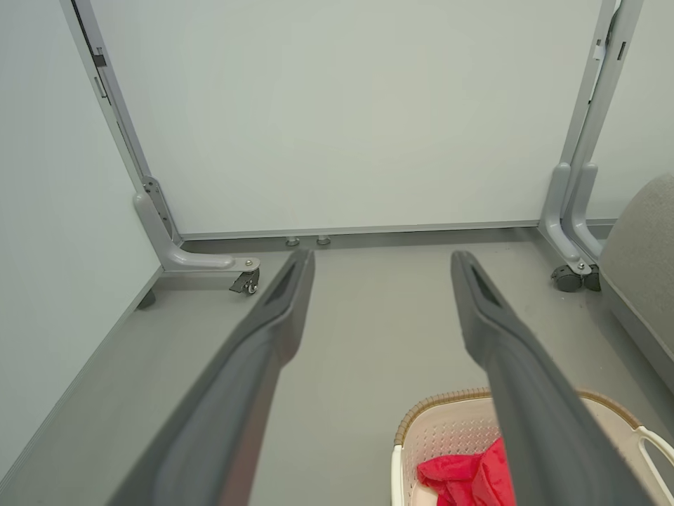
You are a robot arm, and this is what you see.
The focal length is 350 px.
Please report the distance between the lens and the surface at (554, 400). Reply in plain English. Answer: Roughly 60 millimetres from the viewpoint.
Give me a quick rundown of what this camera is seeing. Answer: Two dark gray gripper fingers reach into the view over a plain gray floor. White panels on wheeled gray frames enclose the area, and a light-colored basket with red cloth in it sits at the bottom right. Part of a rounded gray object shows at the right edge.
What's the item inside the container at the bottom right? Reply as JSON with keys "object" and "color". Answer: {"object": "cloth", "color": "red"}
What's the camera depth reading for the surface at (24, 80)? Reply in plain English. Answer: Looks like 479 millimetres.
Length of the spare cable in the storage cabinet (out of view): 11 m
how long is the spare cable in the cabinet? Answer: 11 m
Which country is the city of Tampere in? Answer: Tampere is in Finland.
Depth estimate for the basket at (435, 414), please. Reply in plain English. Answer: 426 millimetres or so.
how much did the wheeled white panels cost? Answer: I can't tell the price from a photo.
